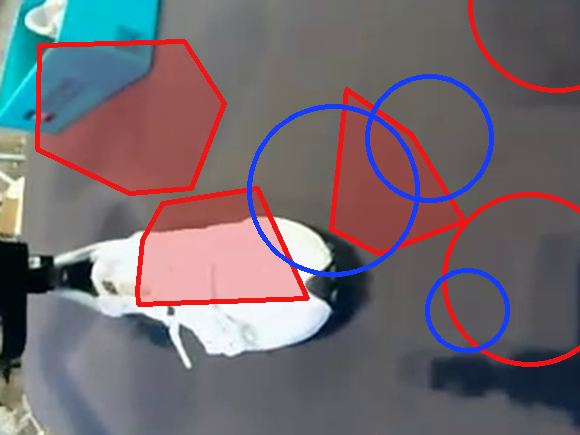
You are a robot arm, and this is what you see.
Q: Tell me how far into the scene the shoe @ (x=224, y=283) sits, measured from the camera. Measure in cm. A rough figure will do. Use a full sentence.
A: From where the picture was taken, the shoe @ (x=224, y=283) is about 27 cm away.
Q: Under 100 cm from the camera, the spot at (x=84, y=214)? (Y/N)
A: Y
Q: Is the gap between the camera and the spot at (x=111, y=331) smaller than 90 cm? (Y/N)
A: Y
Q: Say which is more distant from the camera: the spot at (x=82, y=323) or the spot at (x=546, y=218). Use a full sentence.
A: Ranking the spot at (x=82, y=323) and the spot at (x=546, y=218) by depth, the farther comes out as the spot at (x=82, y=323).
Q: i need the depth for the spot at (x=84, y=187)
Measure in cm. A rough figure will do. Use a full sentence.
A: The distance between the lens and the spot at (x=84, y=187) is 60 cm.
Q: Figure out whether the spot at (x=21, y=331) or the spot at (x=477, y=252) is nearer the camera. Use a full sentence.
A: The nearer to the camera, of the spot at (x=477, y=252) and the spot at (x=21, y=331), is the spot at (x=477, y=252).
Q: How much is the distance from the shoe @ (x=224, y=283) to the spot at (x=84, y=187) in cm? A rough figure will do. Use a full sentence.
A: The estimated distance from the spot at (x=84, y=187) to the shoe @ (x=224, y=283) is 45 cm.
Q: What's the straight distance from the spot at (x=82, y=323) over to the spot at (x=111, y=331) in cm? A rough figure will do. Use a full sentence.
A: As the crow flies, the spot at (x=82, y=323) to the spot at (x=111, y=331) is 10 cm.
